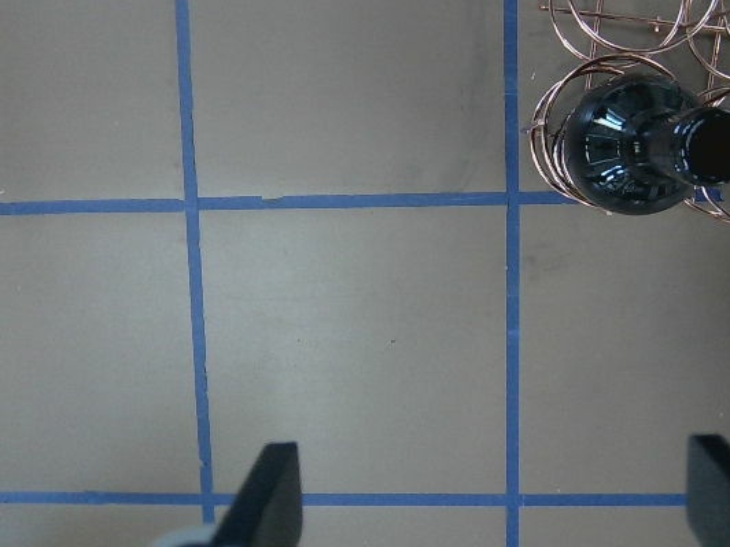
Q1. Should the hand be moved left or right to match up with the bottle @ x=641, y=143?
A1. Right, as far as I can tell.

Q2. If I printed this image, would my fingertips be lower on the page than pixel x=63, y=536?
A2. No.

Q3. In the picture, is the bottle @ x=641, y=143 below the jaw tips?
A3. No.

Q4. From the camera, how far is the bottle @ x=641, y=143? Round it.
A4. 0.28 m, roughly.

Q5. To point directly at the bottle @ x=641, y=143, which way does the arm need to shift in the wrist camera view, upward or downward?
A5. The gripper should go up.

